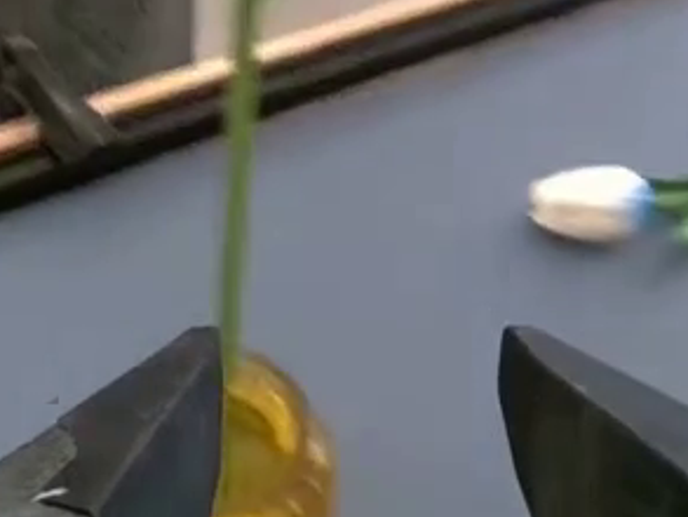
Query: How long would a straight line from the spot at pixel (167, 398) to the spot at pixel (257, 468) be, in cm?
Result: 9 centimetres
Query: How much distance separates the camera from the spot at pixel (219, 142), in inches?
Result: 14 inches
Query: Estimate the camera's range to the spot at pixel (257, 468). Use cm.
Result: 16 centimetres
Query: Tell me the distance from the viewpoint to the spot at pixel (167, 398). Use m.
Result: 0.08 metres
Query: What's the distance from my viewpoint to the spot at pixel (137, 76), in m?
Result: 0.72 metres
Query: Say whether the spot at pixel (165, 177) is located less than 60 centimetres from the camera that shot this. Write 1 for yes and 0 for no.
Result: 1
